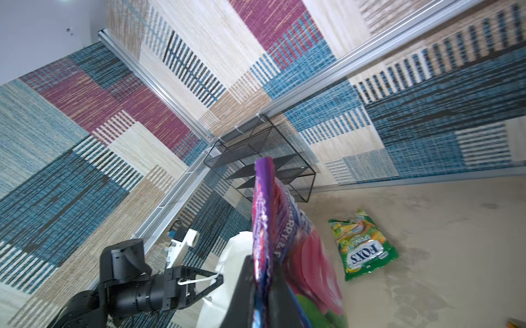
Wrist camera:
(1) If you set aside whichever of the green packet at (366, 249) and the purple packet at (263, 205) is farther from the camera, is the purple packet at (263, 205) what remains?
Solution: Yes
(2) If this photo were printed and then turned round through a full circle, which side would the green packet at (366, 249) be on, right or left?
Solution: Right
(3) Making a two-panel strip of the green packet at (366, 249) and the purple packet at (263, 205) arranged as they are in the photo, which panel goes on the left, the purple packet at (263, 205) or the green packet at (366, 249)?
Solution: The purple packet
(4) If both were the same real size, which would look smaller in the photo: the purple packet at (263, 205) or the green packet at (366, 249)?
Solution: The green packet
